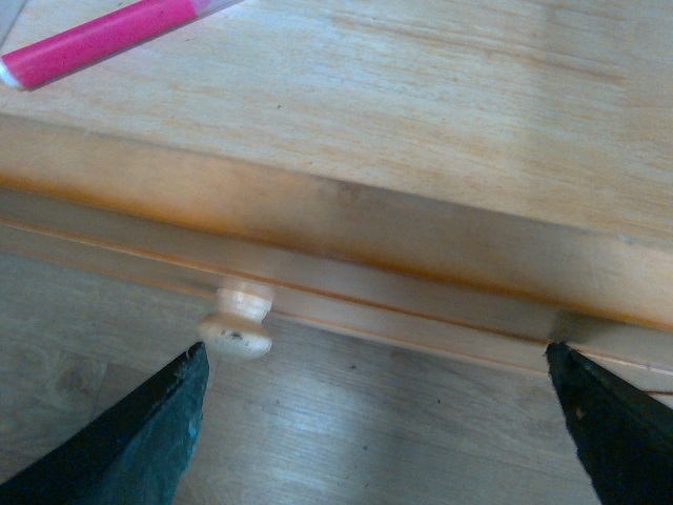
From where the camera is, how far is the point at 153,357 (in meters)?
0.46

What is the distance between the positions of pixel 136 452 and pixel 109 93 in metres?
0.18

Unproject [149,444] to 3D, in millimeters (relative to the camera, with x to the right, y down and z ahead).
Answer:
(-33, 33, 74)

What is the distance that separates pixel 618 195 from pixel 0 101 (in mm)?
275

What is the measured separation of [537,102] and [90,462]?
0.20 metres

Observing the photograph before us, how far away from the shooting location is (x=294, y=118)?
18.4 centimetres

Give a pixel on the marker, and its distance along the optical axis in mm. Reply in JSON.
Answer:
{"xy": [106, 36], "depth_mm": 189}

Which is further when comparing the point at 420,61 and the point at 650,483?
the point at 420,61

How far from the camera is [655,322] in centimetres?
8.9

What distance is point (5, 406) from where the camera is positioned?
451 mm

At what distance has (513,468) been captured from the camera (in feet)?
1.36

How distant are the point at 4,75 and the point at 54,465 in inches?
7.68

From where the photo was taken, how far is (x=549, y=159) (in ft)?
0.58

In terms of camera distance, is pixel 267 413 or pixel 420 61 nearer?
pixel 420 61

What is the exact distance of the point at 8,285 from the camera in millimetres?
489

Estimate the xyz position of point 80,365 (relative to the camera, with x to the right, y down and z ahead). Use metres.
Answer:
(-0.285, 0.120, 0.461)

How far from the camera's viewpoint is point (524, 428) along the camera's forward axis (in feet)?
1.40

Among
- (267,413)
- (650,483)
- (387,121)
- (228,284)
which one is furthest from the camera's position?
(267,413)
